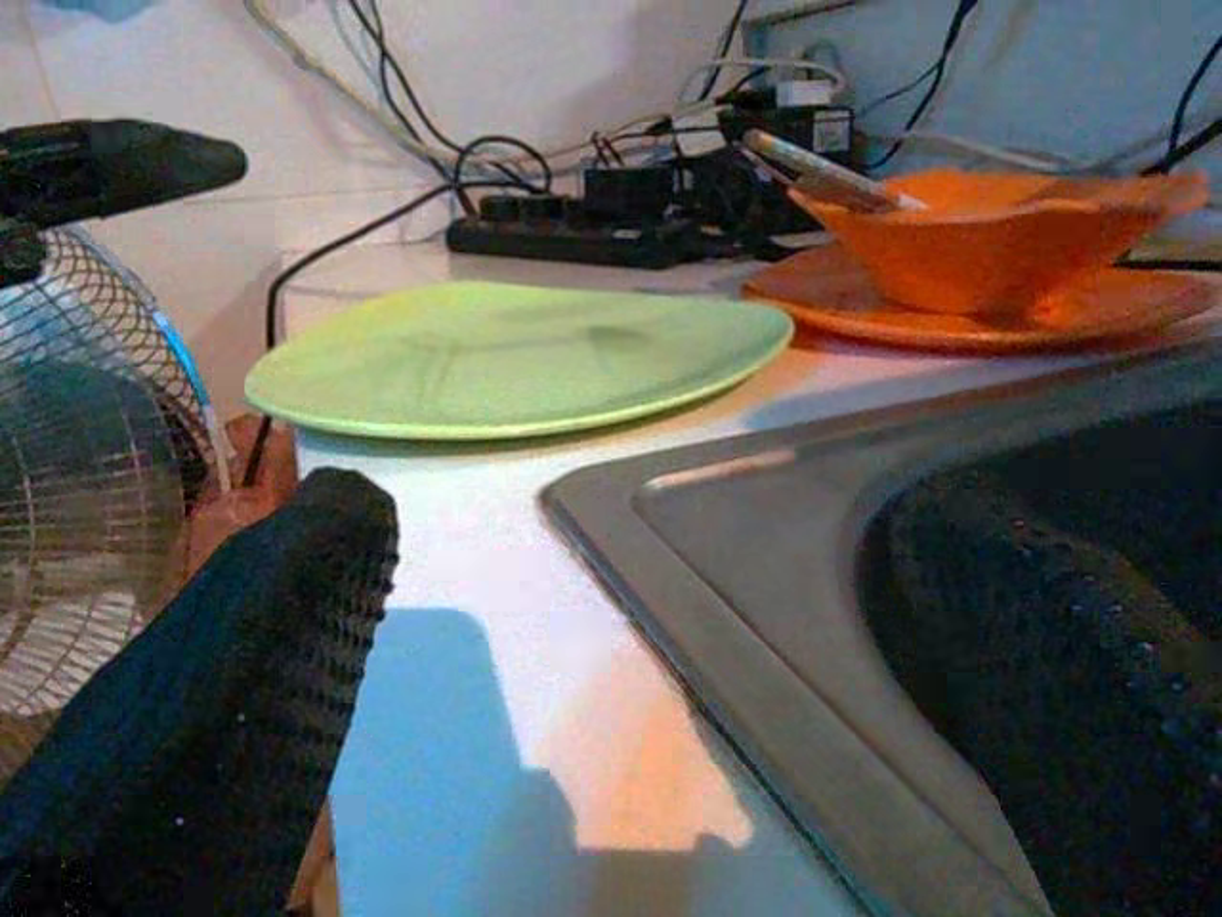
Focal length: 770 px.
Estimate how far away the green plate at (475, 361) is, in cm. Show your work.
Physical span ≈ 22.2 cm
Endpoints: (260, 361), (768, 361)
Apparent span = 768 − 260 = 508 px
Distance = focal length × physical span / apparent span = 770 × 22.2 / 508 = 33.6 cm
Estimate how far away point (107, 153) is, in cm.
25.6
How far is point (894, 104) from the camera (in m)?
0.666
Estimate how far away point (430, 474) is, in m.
0.254
